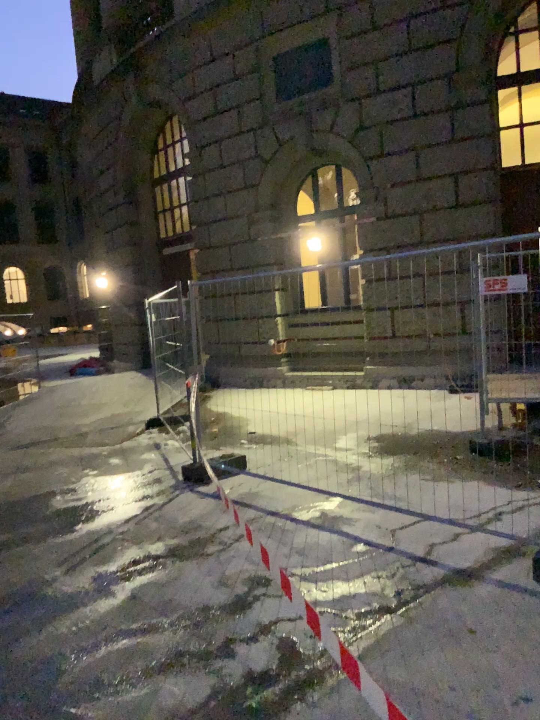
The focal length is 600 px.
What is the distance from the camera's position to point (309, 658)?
9.16 feet

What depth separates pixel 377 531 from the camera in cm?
423

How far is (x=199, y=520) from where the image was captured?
15.3 feet

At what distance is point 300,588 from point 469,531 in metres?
1.39

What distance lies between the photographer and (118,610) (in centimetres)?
336

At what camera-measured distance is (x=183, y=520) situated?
4.68 m

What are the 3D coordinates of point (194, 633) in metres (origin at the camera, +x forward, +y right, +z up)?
(3.08, -0.38, -1.44)

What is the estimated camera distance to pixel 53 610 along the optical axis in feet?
11.1

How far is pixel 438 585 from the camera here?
3.40 m

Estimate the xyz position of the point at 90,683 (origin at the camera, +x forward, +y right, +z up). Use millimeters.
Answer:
(2703, -808, -1498)

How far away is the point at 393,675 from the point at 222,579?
136 cm

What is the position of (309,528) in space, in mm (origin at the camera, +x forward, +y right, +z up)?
(4348, 295, -1285)

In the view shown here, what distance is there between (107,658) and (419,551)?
2.01 m

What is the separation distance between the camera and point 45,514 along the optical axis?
497 cm

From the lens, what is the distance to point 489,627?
293cm
